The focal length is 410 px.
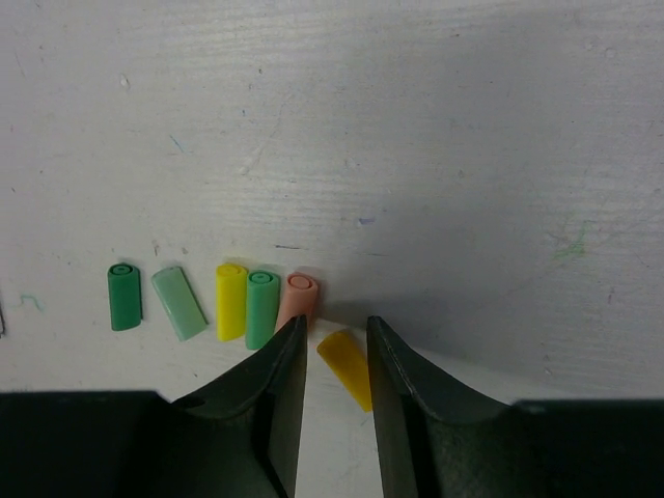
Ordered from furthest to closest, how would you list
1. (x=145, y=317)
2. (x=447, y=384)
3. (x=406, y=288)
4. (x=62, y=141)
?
(x=145, y=317) → (x=62, y=141) → (x=406, y=288) → (x=447, y=384)

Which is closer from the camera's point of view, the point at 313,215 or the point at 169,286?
the point at 313,215

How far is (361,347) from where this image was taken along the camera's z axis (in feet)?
0.519

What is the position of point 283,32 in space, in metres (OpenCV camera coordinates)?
(-0.017, -0.066, 0.119)

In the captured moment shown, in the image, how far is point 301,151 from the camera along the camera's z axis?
0.436 ft

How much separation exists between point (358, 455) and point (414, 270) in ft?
0.329

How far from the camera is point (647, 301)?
117mm

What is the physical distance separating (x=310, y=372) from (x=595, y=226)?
0.388ft

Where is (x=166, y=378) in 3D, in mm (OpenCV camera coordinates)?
(-90, 63, 209)

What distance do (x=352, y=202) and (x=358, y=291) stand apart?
33mm

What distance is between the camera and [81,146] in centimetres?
16.3

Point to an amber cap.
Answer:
[347, 367]

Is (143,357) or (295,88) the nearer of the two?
(295,88)

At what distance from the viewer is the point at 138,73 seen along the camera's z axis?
0.463ft

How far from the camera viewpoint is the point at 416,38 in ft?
0.357

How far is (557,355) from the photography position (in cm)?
13.3

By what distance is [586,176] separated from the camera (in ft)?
0.357

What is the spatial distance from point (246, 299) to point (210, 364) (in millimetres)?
54
